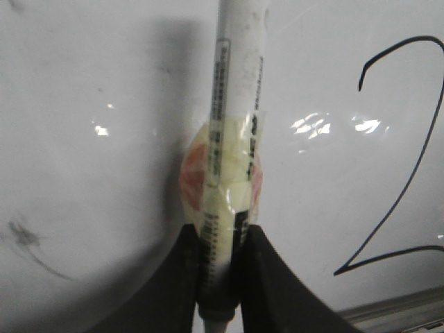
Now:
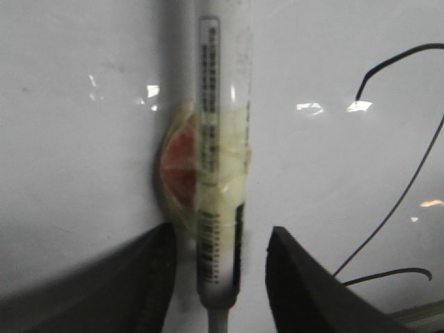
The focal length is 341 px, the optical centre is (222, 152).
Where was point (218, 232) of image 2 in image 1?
moved
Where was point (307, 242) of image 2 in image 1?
[329, 221]
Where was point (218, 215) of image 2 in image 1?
moved
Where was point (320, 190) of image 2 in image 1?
[336, 171]
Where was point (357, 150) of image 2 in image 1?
[365, 133]
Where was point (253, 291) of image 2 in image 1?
hidden
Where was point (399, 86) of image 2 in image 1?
[395, 75]
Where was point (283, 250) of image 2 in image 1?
on the gripper
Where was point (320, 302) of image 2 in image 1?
on the gripper
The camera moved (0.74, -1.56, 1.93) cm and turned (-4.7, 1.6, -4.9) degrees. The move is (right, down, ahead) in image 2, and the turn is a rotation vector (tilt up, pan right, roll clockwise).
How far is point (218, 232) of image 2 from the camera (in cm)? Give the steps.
In image 1: it moved, so can't triangulate
Depth ≈ 9.6 cm
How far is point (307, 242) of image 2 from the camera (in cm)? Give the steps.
In image 1: (329, 221)
Lens distortion: small
Corrected for the turn = (329, 221) rotated by (4.7, -1.6, 4.9) degrees = (312, 200)
Disparity in y = 200 - 242 = -42 px
Pixels from centre = 200 - 152 = 48 px
Depth = (focal length · move down - pixels from centre · move ahead) / disparity = (341 · (-1.56) - 48 · 1.93) / (-42) = (-531.96 - 92.64) / (-42) = -624.6 / (-42) = 14.9 cm
